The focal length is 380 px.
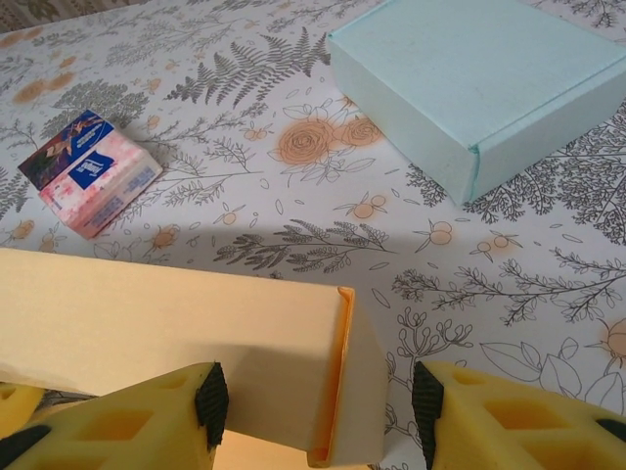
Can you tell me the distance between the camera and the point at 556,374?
0.16 metres

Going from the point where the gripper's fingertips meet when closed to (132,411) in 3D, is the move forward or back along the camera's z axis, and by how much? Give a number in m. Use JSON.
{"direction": "back", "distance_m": 0.024}

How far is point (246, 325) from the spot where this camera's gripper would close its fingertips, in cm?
2.4

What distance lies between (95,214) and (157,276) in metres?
0.19

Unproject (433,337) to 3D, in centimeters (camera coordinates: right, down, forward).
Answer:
(5.7, 4.9, 18.3)

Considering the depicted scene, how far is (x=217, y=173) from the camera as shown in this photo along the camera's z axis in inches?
11.06

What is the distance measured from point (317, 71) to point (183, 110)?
0.12m

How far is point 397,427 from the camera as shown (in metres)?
0.17

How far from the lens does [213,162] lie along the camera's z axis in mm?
288

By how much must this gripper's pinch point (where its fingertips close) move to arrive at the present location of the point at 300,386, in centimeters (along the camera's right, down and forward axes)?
(-0.5, 0.1, -0.2)

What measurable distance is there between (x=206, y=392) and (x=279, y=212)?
0.573ft

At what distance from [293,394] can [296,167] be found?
7.56 inches

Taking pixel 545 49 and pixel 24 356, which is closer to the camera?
pixel 24 356

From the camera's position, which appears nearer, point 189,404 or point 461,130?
point 189,404

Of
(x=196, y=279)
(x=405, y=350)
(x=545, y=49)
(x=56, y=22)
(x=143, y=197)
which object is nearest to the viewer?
(x=196, y=279)

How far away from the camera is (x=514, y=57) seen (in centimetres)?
20.7

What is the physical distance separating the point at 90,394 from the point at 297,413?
0.06 metres

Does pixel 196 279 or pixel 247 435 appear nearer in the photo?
pixel 247 435

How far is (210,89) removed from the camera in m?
0.34

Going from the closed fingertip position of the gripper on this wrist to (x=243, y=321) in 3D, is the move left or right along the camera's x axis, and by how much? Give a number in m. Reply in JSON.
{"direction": "left", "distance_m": 0.021}

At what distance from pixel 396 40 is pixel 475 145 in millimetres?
102

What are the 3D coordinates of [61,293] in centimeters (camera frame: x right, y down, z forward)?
(-8.3, 1.9, 12.3)

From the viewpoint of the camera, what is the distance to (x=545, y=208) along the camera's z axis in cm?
20.3

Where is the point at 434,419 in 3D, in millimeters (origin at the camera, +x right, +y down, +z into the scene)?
(25, 39, 80)

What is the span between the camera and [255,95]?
0.32m

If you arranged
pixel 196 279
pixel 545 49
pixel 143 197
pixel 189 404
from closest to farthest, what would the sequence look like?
pixel 189 404 → pixel 196 279 → pixel 545 49 → pixel 143 197

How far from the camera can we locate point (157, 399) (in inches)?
2.80
